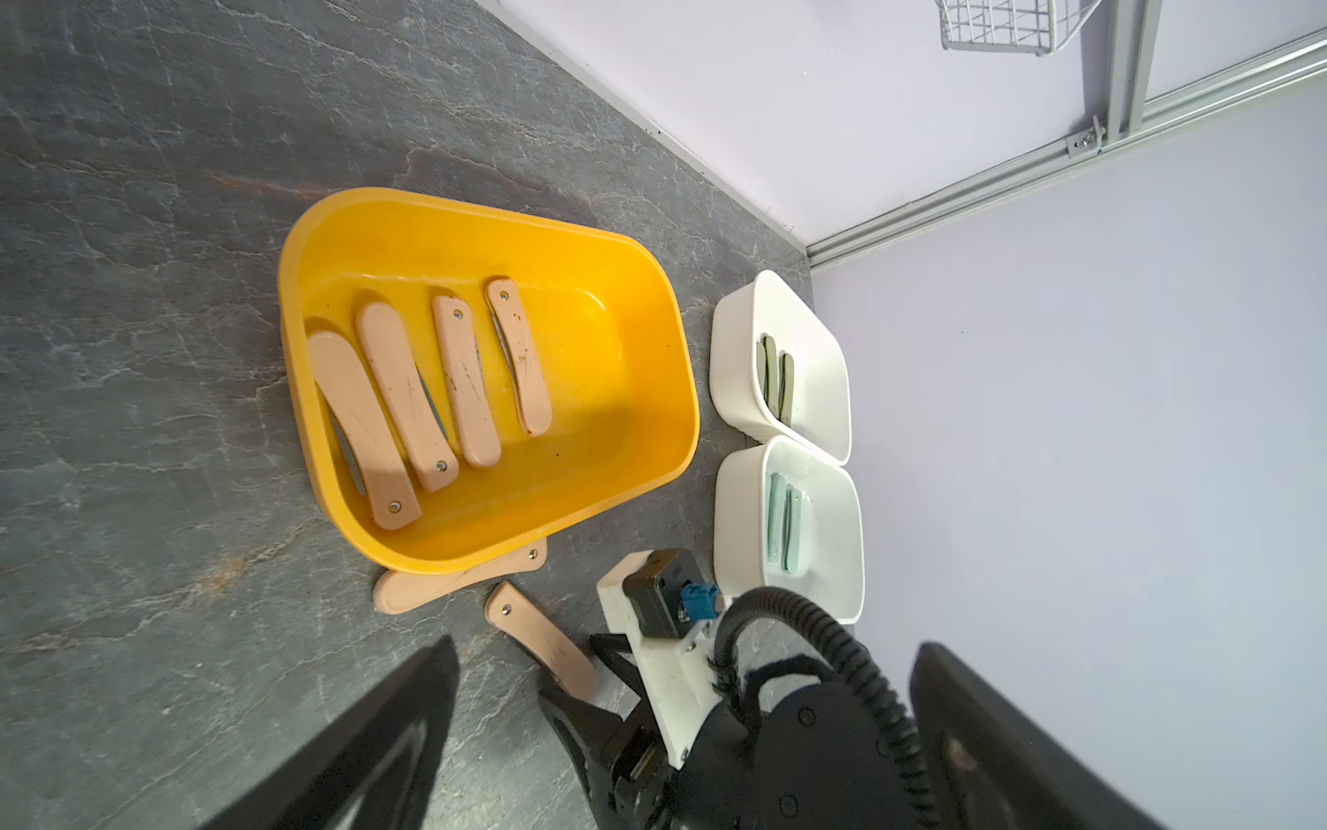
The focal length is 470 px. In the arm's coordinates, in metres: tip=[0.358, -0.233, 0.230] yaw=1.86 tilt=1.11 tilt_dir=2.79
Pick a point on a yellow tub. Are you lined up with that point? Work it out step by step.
Yellow tub: pixel (380, 243)
Going straight down, the gripper lands at: (331, 619)
Error right in the picture: about -0.023 m (measured in the arm's xy plane; from this camera angle, the point appears right of the landing spot)
Error up in the picture: about 0.168 m
Picture right, in the arm's axes = (cos(yaw), sin(yaw)) = (cos(1.86), sin(1.86)) = (-0.285, 0.958)
Picture up, in the arm's axes = (-sin(yaw), cos(yaw)) = (-0.958, -0.285)
Move = error right * picture right + error up * picture up = -0.023 * (-0.285, 0.958) + 0.168 * (-0.958, -0.285) = (-0.154, -0.070) m
Target = tip + move = (0.358, -0.233) + (-0.154, -0.070) = (0.204, -0.303) m
Length of the move = sqrt((-0.154)^2 + (-0.070)^2) = 0.169 m
Lined up (within 0.02 m)? 0.169 >= 0.02, so no
